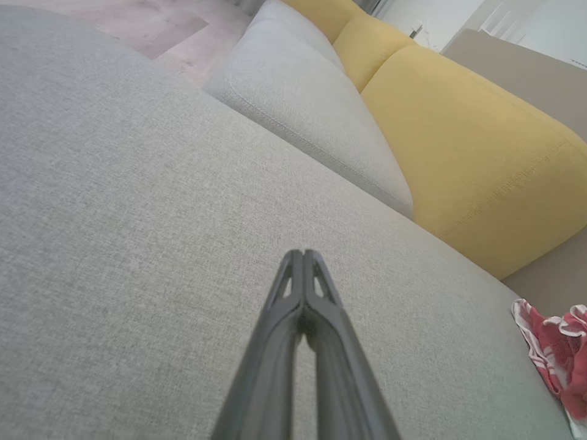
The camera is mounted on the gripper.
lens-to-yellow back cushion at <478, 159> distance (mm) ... 708
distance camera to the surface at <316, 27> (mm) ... 2313
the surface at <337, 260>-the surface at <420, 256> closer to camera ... surface at <337, 260>
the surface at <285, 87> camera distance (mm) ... 661
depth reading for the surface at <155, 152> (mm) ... 244
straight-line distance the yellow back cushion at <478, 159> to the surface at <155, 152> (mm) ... 730
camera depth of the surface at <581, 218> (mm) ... 663
